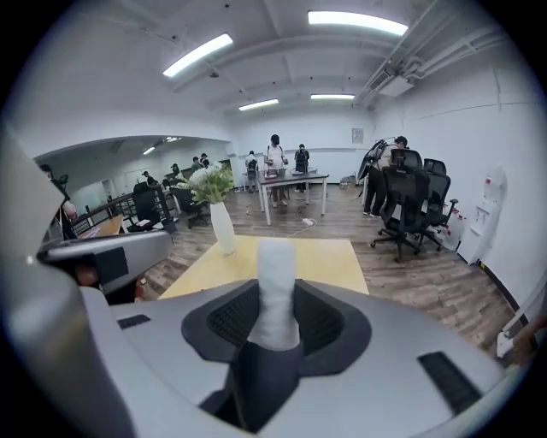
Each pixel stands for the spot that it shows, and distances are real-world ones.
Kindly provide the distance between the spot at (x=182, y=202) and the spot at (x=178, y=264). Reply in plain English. Straight-line distance, the spot at (x=182, y=202) to the spot at (x=178, y=264): 1.40 meters.
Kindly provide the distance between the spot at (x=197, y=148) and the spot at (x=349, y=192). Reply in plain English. Straight-line distance, the spot at (x=197, y=148) to the spot at (x=349, y=192): 5.88 meters.
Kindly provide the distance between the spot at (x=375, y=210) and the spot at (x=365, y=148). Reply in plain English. Straight-line distance, the spot at (x=375, y=210) to the spot at (x=365, y=148): 3.37 meters.
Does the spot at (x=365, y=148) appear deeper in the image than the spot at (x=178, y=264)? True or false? True.
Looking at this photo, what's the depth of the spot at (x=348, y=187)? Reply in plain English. From the viewpoint of this photo, the spot at (x=348, y=187) is 4.21 meters away.
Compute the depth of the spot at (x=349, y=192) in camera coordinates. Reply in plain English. The distance from the camera to the spot at (x=349, y=192) is 3.69 meters.
